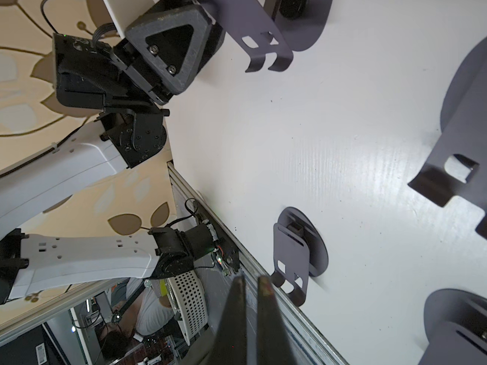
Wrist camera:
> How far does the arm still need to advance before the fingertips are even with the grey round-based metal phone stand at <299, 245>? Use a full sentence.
The grey round-based metal phone stand at <299, 245> lies ahead of the gripper tips, along the gripper axis, by 15.3cm.
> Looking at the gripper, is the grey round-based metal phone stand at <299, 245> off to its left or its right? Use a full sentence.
Relative to the gripper, the grey round-based metal phone stand at <299, 245> is on the right.
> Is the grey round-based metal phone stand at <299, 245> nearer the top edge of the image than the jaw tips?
Yes.
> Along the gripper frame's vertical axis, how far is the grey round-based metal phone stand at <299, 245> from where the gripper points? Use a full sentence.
For the arm to point straight at the grey round-based metal phone stand at <299, 245>, its up/down shift in the gripper's frame is 13.5cm down.
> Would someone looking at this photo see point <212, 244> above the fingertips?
Yes.
